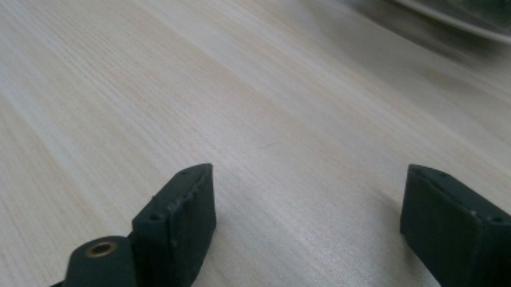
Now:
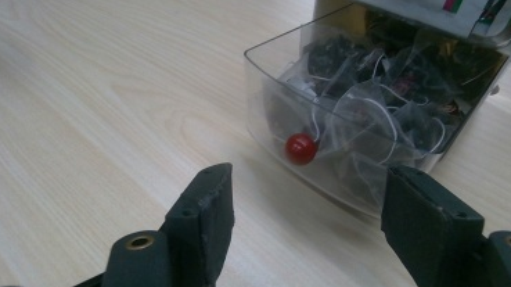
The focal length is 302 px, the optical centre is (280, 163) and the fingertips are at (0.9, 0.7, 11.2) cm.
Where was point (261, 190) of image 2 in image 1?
[321, 29]
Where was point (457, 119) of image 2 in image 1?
out of view
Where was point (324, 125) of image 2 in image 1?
out of view
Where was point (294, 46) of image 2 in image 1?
out of view
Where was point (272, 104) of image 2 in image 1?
out of view
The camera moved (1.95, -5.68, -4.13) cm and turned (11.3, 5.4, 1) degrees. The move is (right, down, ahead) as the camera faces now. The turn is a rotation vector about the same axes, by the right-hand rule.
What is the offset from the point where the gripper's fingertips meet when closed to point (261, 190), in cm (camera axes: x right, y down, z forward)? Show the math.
Match in image 1: (321, 29)
Lens distortion: small
Corrected for the turn = (321, 29) rotated by (-11.3, -5.4, -1) degrees = (289, 96)
Parallax in y = 96 - 190 = -94 px
Pixels from centre = 96 - 163 = -67 px
Depth = (focal length · move down - pixels from centre · move ahead) / parallax = (302 · (-5.68) - (-67) · (-4.13)) / (-94) = (-1715.36 - 276.71) / (-94) = -1992.07 / (-94) = 21.2 cm
Right of the camera = (x - centre x) · depth / focal length = (261 - 280) · 21.2 / 302 = -1.3 cm
Down from the camera = (y - centre y) · depth / focal length = (190 - 163) · 21.2 / 302 = 1.9 cm
From the fingertips = (right, down, depth) - fingertips = (-1.3, 1.9, 21.2) - (0.9, 0.7, 11.2) = (-2.2, 1.2, 10.0) cm
Between the fingers? no
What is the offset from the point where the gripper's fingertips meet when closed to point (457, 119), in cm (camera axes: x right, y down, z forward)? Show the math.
Match in image 1: out of view, so can't triangulate
Depth ≈ 19.5 cm
Right of the camera = (x - centre x) · depth / focal length = (457 - 280) · 19.5 / 302 = 11.4 cm
Down from the camera = (y - centre y) · depth / focal length = (119 - 163) · 19.5 / 302 = -2.8 cm
From the fingertips = (right, down, depth) - fingertips = (11.4, -2.8, 19.5) - (0.9, 0.7, 11.2) = (10.5, -3.5, 8.3) cm
Between the fingers? no
